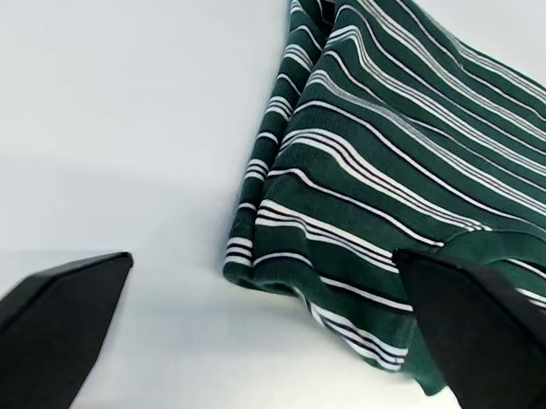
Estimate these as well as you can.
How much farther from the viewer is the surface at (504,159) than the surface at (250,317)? The surface at (504,159) is 8.2 cm farther back.
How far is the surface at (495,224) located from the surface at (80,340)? roughly 21.6 cm
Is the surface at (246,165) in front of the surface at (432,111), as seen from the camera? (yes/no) Yes.
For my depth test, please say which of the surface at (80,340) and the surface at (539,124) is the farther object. My answer is the surface at (539,124).
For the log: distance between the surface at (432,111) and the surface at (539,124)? Roughly 11.9 cm in a straight line.
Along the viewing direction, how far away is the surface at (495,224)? Roughly 17.0 cm from the viewpoint.
